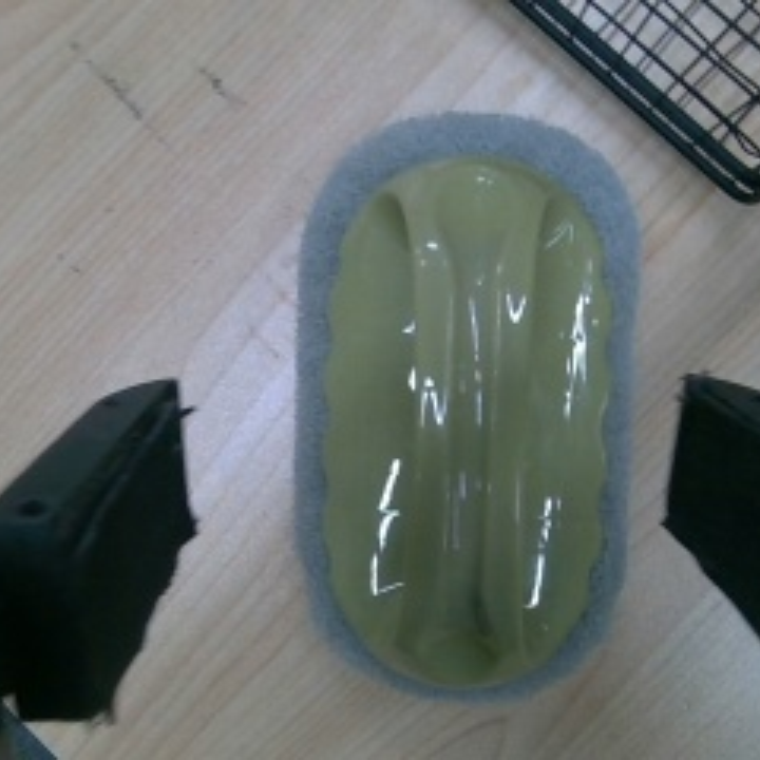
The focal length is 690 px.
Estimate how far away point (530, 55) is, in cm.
17.5
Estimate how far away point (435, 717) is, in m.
0.179
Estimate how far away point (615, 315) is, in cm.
15.2
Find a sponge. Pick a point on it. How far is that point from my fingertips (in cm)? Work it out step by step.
Where the fingertips would meet: pixel (416, 426), depth ≈ 11.4 cm
Sponge: pixel (473, 232), depth ≈ 13.8 cm
Ahead = object depth - fingertip depth = 13.8 - 11.4 = 2.4 cm
Right of the fingertips ≈ 1.3 cm
Down from the fingertips ≈ -3.7 cm
Straight-line distance = sqrt(ahead^2 + right^2 + down^2) = sqrt(2.4^2 + 1.3^2 + (-3.7)^2) = 4.6 cm
